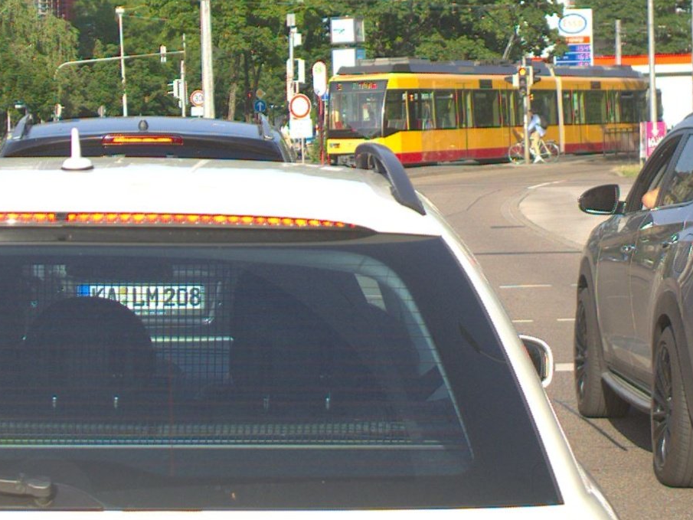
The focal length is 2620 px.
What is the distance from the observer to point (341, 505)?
3324mm

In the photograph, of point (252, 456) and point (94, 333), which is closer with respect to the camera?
point (94, 333)

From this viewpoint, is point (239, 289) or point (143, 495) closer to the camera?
point (143, 495)

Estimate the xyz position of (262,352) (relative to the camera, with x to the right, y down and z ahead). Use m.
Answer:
(-0.12, 0.13, 3.69)

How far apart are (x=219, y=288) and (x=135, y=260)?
236 millimetres

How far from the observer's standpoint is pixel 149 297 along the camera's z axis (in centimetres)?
346

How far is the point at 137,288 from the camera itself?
11.9ft

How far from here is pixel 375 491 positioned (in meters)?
3.33

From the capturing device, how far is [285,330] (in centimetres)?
360

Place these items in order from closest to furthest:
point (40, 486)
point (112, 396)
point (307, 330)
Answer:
point (40, 486), point (307, 330), point (112, 396)

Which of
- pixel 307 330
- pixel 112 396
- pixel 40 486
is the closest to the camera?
pixel 40 486

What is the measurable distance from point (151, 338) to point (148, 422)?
0.11 meters

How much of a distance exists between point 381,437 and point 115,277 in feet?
1.53

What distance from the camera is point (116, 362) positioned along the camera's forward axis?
11.8 feet

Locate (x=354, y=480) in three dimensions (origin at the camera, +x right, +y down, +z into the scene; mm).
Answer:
(10, 279, 3362)

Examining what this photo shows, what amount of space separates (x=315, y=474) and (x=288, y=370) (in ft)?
0.51

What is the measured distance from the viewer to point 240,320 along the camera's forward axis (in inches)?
143

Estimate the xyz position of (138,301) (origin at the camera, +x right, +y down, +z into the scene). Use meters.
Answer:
(-0.29, 0.06, 3.66)

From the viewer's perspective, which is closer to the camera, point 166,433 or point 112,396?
point 166,433

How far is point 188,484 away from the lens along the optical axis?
336 centimetres

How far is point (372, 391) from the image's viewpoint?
11.7 ft

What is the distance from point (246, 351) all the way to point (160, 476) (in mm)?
229

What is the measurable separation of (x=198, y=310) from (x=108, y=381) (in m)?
0.26
